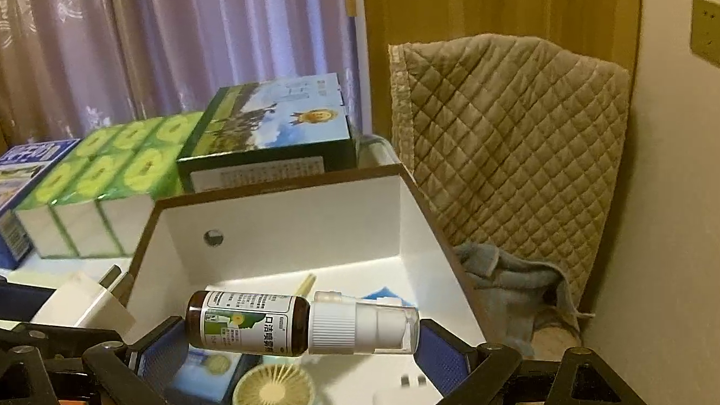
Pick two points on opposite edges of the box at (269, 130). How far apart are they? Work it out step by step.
True span ≈ 19.4 cm
Edge pixels: (185, 144), (346, 119)
Span in the image = √((346 - 185)² + (144 - 119)²) = 163 px
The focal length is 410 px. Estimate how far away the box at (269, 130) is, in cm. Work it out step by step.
Depth = focal length · true span / span in the image = 410 · 19.4 / 163 = 48.8 cm
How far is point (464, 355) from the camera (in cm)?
9.4
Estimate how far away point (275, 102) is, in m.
0.539
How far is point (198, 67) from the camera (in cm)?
142.9
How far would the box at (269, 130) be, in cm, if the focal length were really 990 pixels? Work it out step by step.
Depth = focal length · true span / span in the image = 990 · 19.4 / 163 = 117.8 cm
